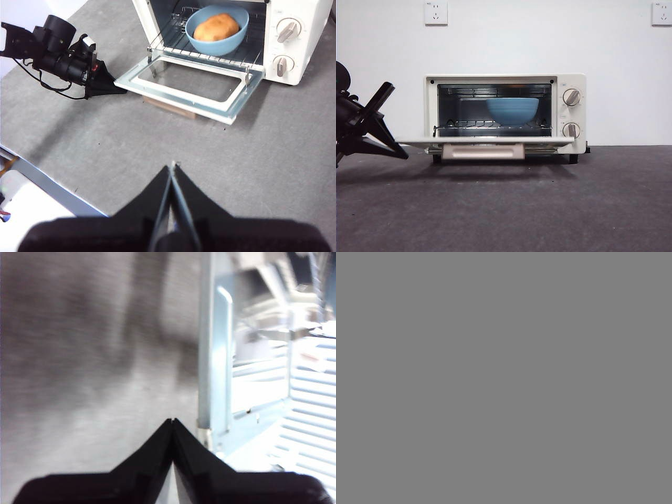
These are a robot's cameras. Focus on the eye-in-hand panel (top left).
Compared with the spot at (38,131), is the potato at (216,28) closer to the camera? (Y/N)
Y.
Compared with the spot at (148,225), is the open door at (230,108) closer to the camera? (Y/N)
N.
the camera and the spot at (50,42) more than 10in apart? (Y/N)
Y.
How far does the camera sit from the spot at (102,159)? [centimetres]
51.7cm.
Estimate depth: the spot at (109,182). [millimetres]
482mm.
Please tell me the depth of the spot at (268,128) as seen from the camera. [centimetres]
46.2cm.
